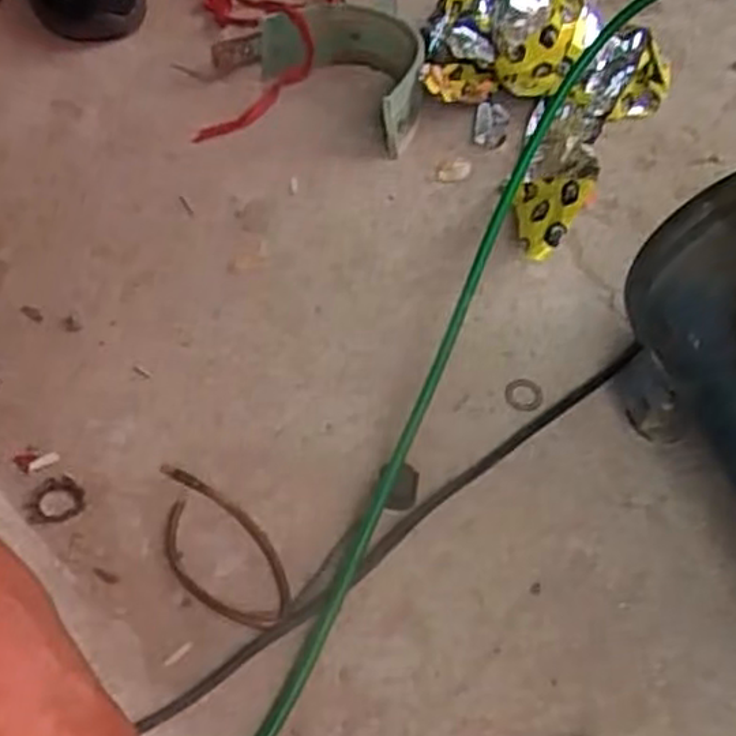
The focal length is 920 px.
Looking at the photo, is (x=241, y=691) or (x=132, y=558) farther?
(x=132, y=558)

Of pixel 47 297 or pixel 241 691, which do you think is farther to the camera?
pixel 47 297

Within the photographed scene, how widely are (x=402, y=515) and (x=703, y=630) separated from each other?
207 millimetres

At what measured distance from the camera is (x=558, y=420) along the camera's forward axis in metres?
0.68

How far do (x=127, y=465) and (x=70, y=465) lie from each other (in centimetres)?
4.0

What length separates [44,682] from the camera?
1.069ft

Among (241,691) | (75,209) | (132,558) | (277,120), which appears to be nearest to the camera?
(241,691)

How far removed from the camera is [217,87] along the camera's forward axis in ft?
2.93

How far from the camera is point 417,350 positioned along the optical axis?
702 mm

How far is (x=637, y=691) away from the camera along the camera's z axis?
571mm

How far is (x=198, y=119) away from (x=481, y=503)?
458 millimetres

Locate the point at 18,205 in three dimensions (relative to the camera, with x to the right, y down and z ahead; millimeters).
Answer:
(-303, -141, 791)

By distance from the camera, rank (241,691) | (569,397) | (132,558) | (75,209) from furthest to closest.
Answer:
(75,209) > (569,397) > (132,558) > (241,691)

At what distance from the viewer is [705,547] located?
0.63m

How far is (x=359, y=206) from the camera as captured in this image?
2.626 feet

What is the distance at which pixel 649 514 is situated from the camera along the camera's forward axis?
0.64m

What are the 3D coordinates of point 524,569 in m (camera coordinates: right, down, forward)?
(0.104, 0.134, 0.614)

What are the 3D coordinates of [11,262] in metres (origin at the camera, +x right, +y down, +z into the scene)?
(-0.294, -0.087, 0.755)

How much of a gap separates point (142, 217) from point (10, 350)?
0.540 ft

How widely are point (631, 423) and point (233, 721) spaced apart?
1.151ft

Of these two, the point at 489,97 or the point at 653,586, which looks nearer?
the point at 653,586

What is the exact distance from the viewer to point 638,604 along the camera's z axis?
0.61 meters

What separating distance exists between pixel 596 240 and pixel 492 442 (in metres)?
0.23
